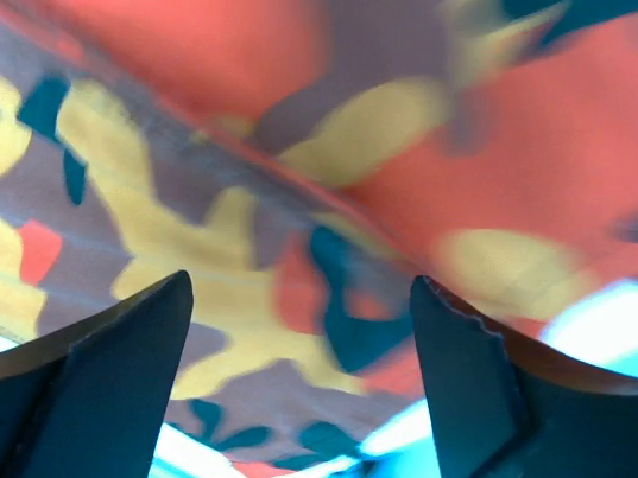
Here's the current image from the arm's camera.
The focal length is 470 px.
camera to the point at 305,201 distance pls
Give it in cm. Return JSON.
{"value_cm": 17.6}
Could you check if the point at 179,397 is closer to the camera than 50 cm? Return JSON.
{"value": true}
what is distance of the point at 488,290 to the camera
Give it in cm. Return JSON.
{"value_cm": 19.3}
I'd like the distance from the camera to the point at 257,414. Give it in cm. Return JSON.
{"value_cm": 26.6}
